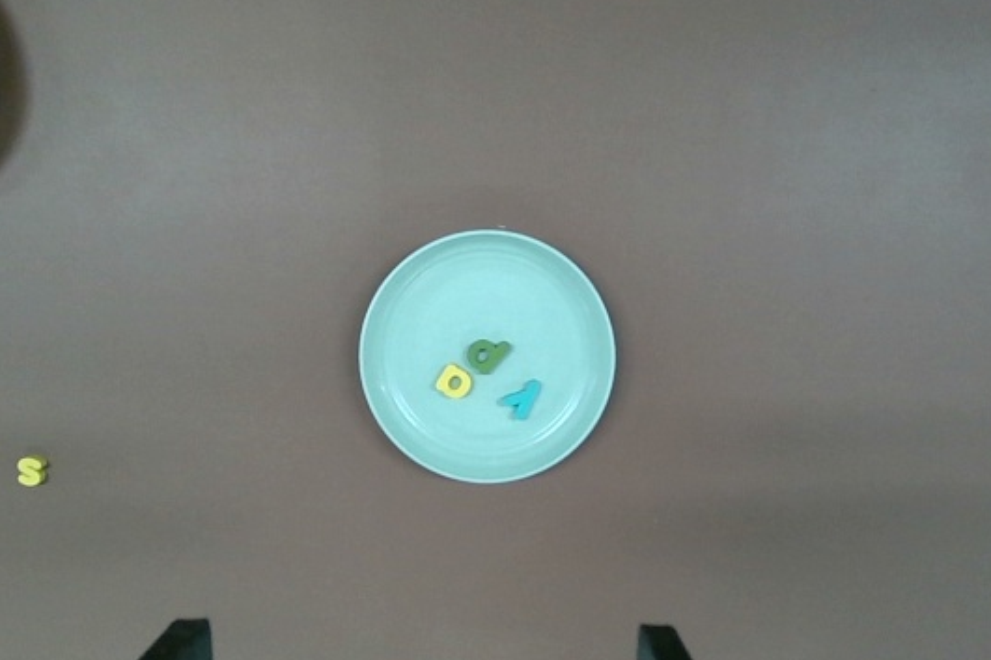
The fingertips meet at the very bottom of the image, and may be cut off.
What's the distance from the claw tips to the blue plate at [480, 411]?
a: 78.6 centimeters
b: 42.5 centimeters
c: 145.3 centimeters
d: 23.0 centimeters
b
